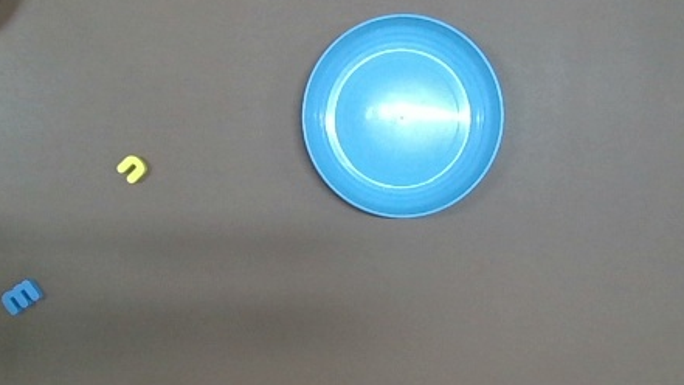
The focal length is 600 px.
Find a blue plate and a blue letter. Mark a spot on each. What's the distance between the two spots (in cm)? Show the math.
Blue plate: pixel (402, 97), depth ≈ 60.3 cm
Blue letter: pixel (16, 298), depth ≈ 61.5 cm
Difference across the image ≈ 44.8 cm
Depth difference = 61.5 - 60.3 = 1.2 cm
Straight-line distance = sqrt(difference across the image^2 + depth difference^2) = sqrt(44.8^2 + 1.2^2) = 44.8 cm
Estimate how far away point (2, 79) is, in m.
0.601
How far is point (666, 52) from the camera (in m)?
0.607
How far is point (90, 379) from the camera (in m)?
0.631
